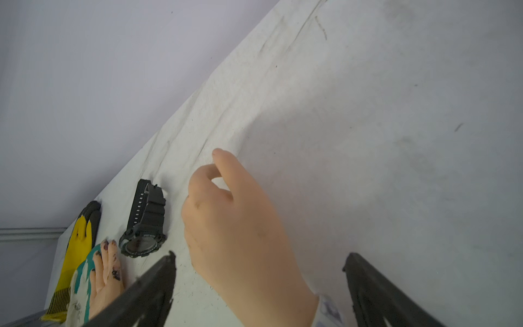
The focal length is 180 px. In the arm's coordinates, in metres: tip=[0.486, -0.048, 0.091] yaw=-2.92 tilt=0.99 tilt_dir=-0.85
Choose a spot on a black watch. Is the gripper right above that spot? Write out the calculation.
Black watch: pixel (142, 239)
Spot straight below the gripper: (277, 260)
Gap right in the picture ≈ -0.222 m
Gap up in the picture ≈ 0.005 m
Picture right, in the arm's axes = (cos(yaw), sin(yaw)) = (cos(-2.92), sin(-2.92)) = (-0.976, -0.220)
Picture up, in the arm's axes = (-sin(yaw), cos(yaw)) = (0.220, -0.976)
Move = gap right · picture right + gap up · picture up = -0.222 · (-0.976, -0.220) + 0.005 · (0.220, -0.976) = (0.218, 0.044) m
New position = tip + move = (0.486, -0.048) + (0.218, 0.044) = (0.704, -0.004) m
Distance to move = √(0.218² + 0.044²) = 0.222 m
Lined up (within 0.02 m)? 0.222 ≥ 0.02, so no
